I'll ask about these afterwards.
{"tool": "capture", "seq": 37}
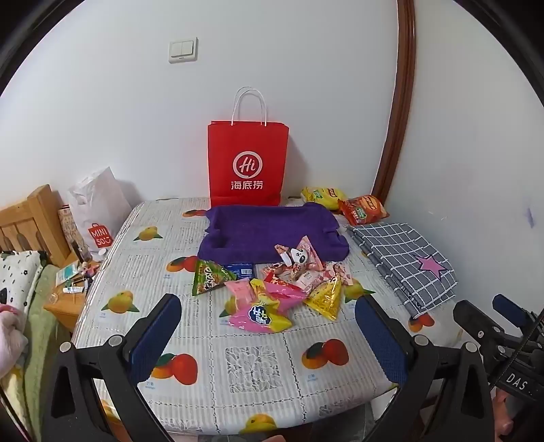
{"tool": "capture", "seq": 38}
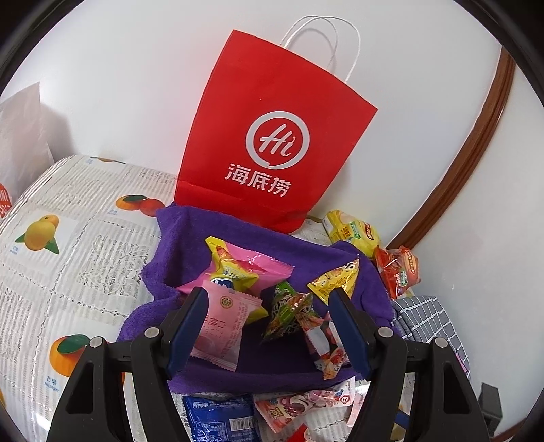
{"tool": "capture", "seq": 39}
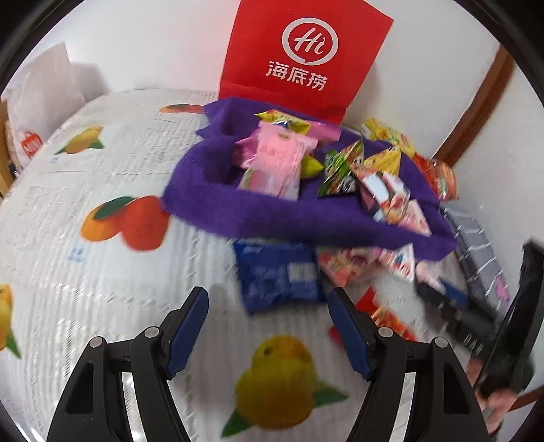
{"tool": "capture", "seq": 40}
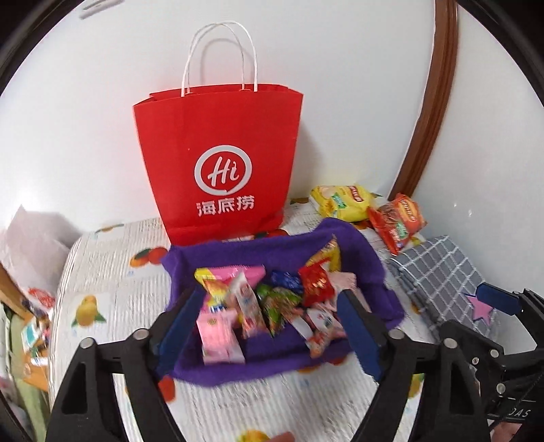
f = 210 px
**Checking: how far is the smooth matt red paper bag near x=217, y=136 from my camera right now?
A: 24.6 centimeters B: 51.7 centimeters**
A

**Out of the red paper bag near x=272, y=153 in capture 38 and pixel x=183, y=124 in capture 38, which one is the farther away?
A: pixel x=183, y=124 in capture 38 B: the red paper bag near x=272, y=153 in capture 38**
A

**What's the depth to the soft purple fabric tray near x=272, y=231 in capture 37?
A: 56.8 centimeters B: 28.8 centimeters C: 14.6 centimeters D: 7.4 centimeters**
A

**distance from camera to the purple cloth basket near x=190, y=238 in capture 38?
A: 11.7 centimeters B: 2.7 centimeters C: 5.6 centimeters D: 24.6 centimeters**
D

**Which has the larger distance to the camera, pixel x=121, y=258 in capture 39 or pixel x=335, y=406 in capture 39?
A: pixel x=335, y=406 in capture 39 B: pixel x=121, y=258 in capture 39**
B

